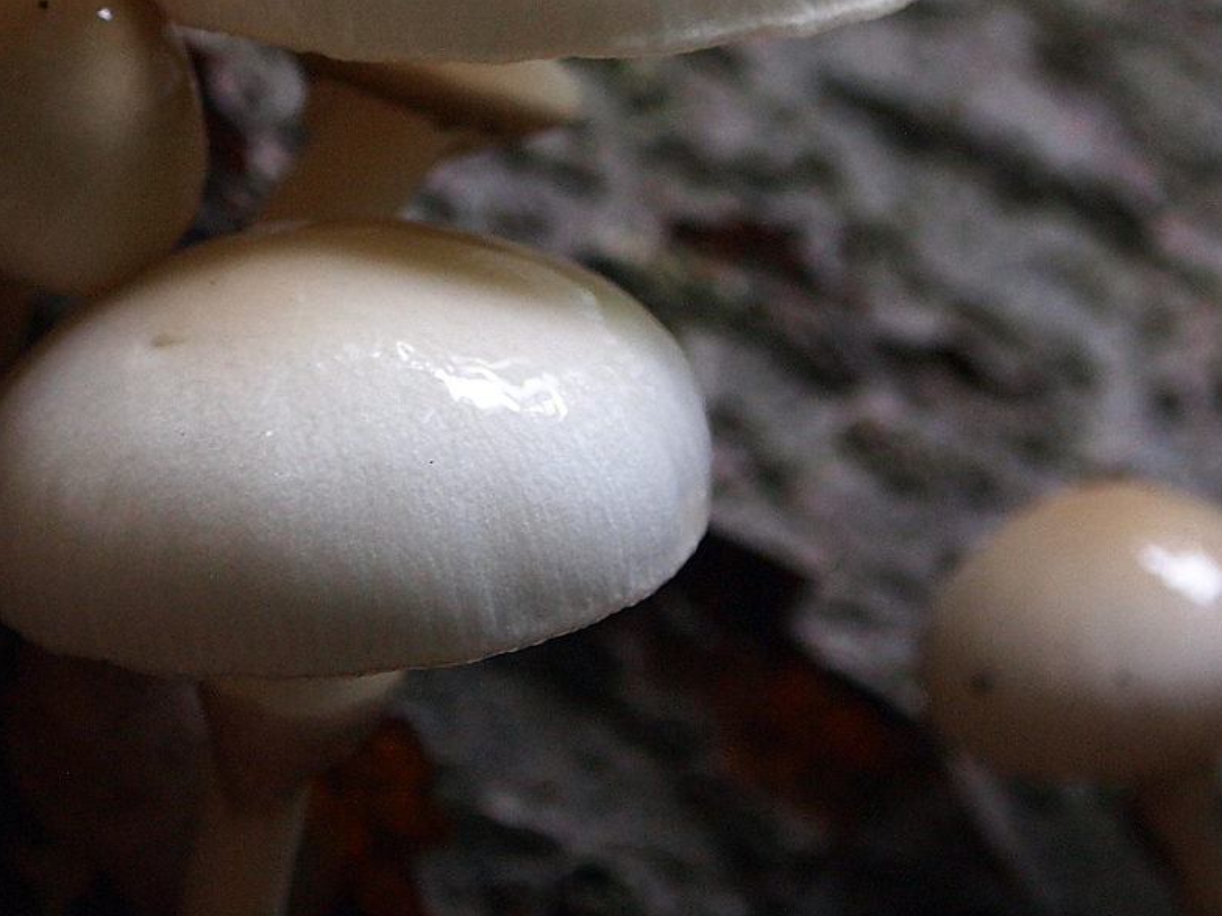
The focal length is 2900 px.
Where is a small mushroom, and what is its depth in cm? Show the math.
Pixel: (325, 509)
Opposite edges: (114, 663), (620, 292)
Apparent span = sqrt((620 - 114)^2 + (663 - 292)^2) = 627 px
Real span: about 3.3 cm
Distance from the camera = focal length * real span / apparent span = 2900 * 3.3 / 627 = 15.3 cm
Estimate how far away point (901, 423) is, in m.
0.230
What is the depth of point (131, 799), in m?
0.189
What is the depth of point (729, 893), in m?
0.209
